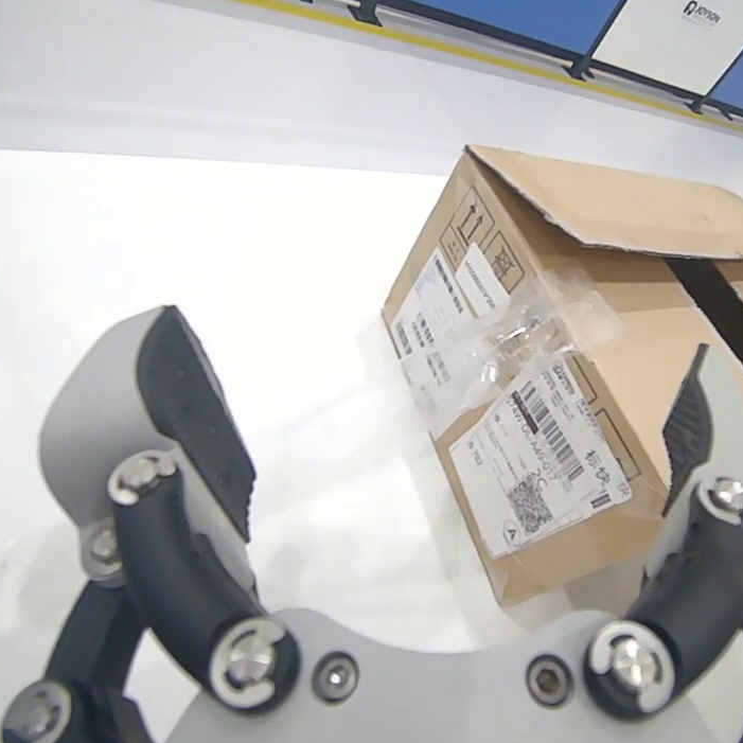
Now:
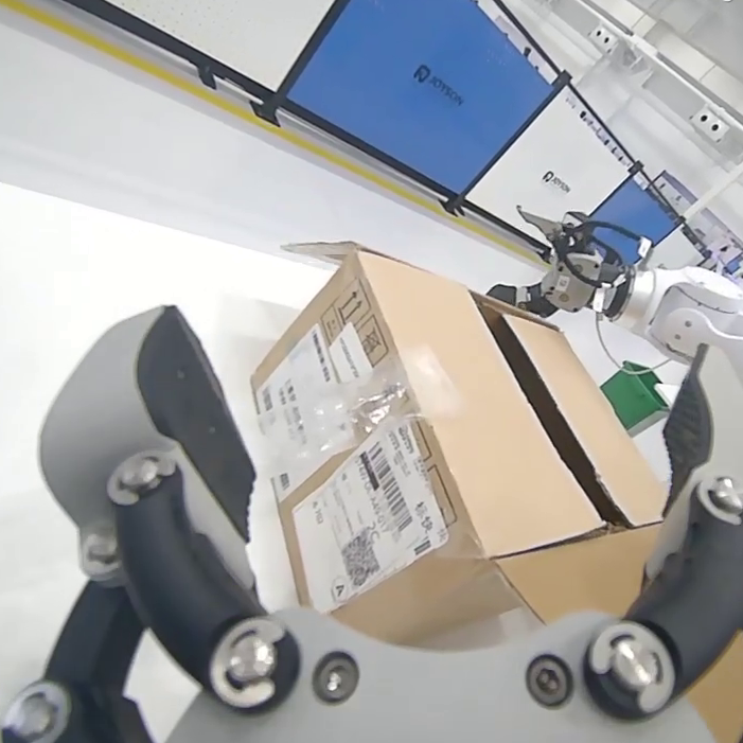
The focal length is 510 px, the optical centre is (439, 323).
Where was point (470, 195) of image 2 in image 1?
[598, 52]
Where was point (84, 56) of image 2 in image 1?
[184, 5]
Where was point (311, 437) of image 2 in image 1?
[454, 374]
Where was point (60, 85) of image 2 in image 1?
[171, 41]
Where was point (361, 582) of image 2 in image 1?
[534, 529]
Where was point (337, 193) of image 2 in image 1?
[452, 84]
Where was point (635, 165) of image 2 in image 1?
out of view
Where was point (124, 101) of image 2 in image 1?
[230, 40]
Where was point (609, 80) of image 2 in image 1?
out of view
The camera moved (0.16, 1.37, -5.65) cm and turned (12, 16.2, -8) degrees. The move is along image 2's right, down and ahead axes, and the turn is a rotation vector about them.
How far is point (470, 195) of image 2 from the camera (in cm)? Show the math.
Match in image 1: (598, 52)
Lens distortion: small
Without the rotation = (598, 52) rotated by (-12, -16.2, 8) degrees = (467, 198)
Parallax in x = 467 − 470 = -3 px, too small to triangulate
Estimated depth ≈ 367.1 cm
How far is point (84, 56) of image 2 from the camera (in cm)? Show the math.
Match in image 1: (184, 5)
Lens distortion: too large to triangulate
Estimated depth ≈ 176.9 cm
